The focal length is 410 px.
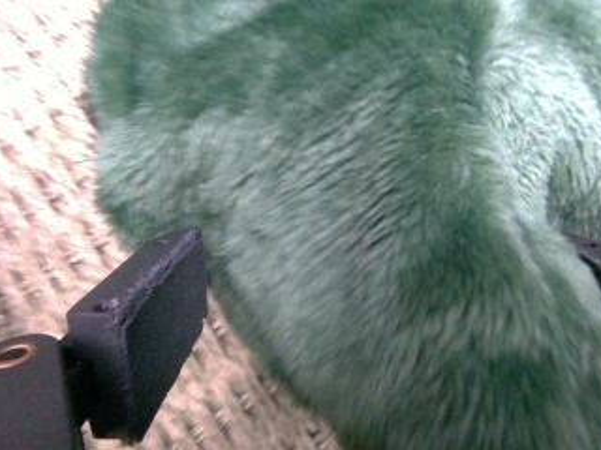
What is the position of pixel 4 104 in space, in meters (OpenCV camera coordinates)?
(-0.112, -0.046, 0.163)

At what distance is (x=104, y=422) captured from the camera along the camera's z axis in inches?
2.79

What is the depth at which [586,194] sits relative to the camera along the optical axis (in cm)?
9.4

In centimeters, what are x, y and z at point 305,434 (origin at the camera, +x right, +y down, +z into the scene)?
(0.2, 7.5, 14.6)

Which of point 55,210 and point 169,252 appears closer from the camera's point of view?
point 169,252

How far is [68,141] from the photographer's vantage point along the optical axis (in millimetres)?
159

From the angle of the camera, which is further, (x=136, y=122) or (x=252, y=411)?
(x=252, y=411)

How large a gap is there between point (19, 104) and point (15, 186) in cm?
3.2

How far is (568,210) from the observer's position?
0.095 metres

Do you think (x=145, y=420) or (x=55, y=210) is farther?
(x=55, y=210)

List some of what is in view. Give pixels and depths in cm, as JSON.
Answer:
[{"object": "plush", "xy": [384, 216], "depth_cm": 8.2}]

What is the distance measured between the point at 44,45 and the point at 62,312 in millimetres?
101

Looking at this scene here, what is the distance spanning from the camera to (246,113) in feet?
0.327

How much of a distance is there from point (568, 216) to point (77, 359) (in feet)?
0.356

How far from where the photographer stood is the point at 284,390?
147 millimetres

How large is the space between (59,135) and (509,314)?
164 mm

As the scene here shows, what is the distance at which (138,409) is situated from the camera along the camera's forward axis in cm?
7.2

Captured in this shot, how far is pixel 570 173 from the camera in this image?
0.306 ft
